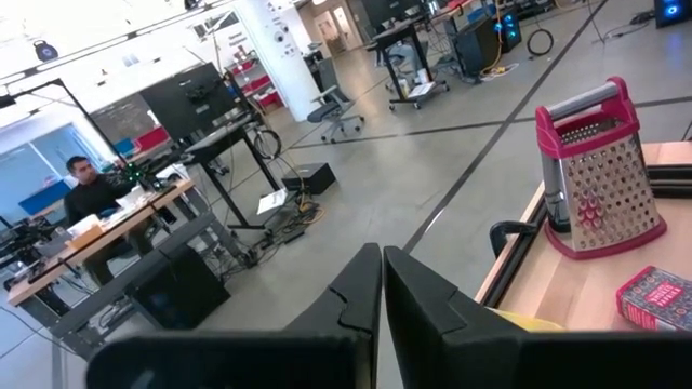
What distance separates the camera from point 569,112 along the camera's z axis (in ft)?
1.58

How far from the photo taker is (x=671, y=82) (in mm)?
2378

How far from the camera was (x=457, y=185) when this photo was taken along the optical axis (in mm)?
2517

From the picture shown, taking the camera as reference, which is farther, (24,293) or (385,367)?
(24,293)

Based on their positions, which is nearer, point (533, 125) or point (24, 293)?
point (24, 293)

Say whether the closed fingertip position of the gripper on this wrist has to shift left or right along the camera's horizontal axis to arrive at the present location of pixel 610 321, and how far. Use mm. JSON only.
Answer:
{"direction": "right", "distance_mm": 327}

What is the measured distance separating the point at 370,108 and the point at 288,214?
2580 millimetres

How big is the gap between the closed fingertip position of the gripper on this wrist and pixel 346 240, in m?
2.50

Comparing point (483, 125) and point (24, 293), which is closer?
point (24, 293)

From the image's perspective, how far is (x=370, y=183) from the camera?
320.9 cm

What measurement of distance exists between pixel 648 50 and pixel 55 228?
16.002ft

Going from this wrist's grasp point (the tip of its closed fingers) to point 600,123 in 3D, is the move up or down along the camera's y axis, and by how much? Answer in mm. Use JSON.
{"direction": "up", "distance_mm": 128}

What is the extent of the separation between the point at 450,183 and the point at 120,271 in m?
2.49

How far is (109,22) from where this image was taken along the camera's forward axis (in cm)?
443.1

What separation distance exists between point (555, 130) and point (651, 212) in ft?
0.59

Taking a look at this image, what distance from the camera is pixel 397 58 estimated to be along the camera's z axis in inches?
197.22

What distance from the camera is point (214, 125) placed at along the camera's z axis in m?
2.98

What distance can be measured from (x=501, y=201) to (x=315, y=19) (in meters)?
4.81

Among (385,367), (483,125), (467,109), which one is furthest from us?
(467,109)

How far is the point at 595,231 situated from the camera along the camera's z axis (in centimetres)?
52.2

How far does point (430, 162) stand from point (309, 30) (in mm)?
3825

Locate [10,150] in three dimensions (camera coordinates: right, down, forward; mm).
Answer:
(-4023, -560, 4114)

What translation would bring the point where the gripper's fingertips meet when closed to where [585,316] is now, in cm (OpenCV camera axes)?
(30.8, 14.0, 35.7)

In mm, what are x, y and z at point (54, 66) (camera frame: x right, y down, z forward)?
(-3560, -1589, 4184)

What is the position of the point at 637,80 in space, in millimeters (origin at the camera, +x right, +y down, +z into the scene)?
(2159, -880, 2592)

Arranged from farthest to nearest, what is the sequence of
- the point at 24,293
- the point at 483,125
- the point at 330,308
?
1. the point at 483,125
2. the point at 24,293
3. the point at 330,308

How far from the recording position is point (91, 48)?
436.4 centimetres
